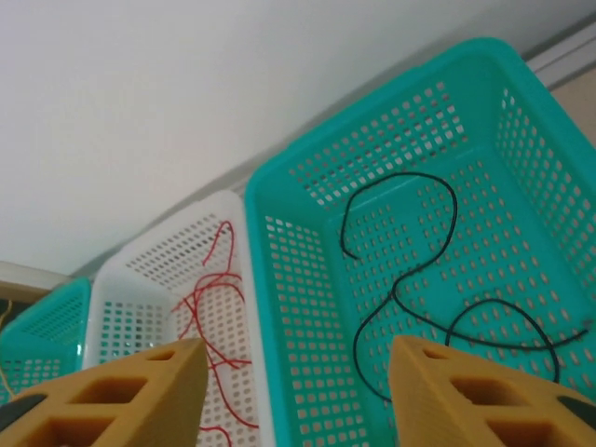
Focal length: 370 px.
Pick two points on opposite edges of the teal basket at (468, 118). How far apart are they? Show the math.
Actual size ~ 26.5 cm
Edge pixels: (263, 341), (588, 143)
Apparent size = sqrt((588 - 263)**2 + (341 - 143)**2) = 381 px
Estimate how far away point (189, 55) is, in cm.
33.1
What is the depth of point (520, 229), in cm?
31.6
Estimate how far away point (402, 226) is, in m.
0.380
